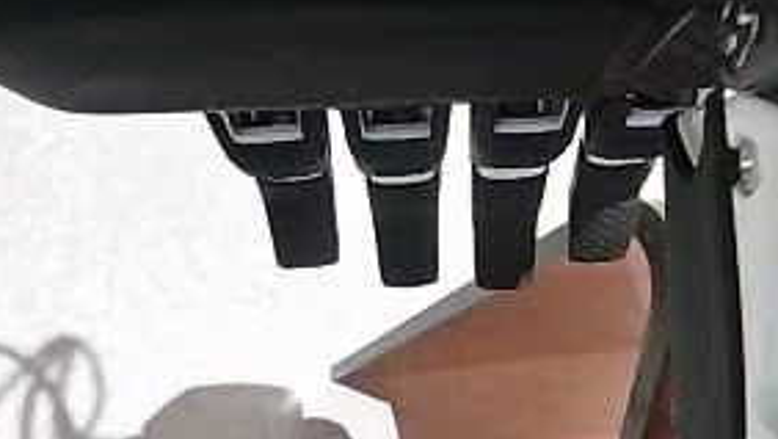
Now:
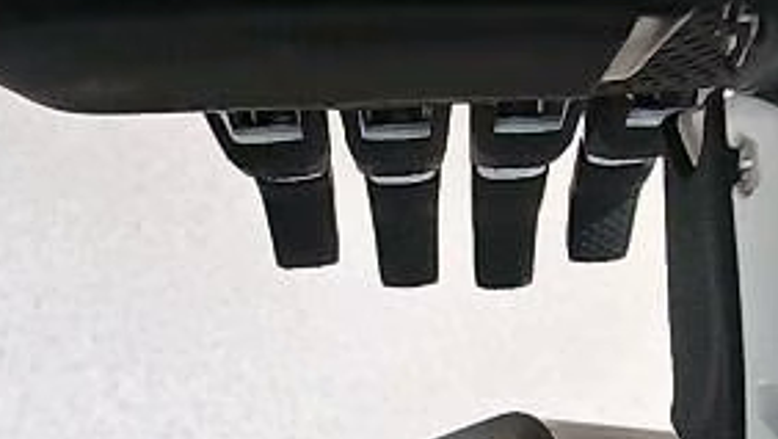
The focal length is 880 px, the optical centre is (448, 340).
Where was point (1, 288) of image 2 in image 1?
[62, 174]
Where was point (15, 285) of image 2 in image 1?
[75, 169]
